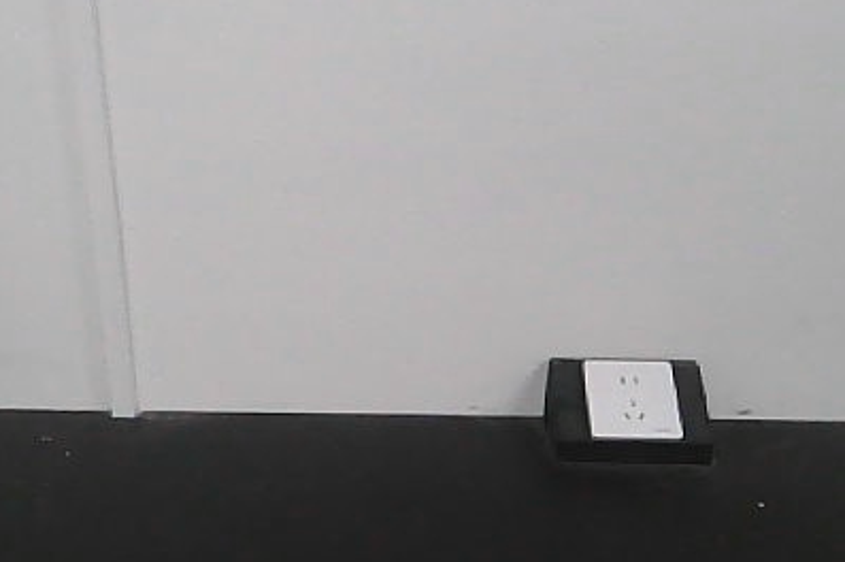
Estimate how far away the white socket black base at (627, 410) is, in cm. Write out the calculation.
Actual size: about 10.5 cm
Opposite edges: (627, 358), (627, 463)
Size in the image = 463 - 358 = 105 px
Focal length: about 1050 px
Depth = focal length * actual size / size in the image = 1050 * 10.5 / 105 = 105.0 cm
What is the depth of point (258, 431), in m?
1.06
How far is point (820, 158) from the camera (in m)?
0.97
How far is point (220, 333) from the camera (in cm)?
105.7
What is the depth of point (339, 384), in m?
1.08
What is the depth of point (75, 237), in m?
1.02
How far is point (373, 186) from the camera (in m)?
0.99
